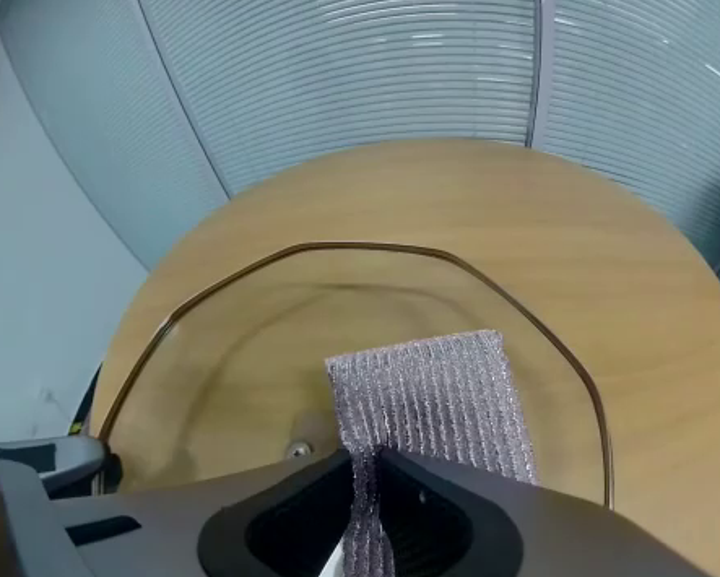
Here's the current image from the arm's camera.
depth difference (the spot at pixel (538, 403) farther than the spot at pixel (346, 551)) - 5.9 centimetres
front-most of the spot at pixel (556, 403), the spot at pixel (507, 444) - The spot at pixel (507, 444)
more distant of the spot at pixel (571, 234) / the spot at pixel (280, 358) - The spot at pixel (571, 234)
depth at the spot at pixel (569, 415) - 12.4 centimetres
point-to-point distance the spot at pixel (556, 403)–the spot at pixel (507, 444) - 7.8 centimetres
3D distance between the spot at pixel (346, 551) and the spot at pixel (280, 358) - 16.1 centimetres
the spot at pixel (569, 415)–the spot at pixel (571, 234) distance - 24.4 centimetres
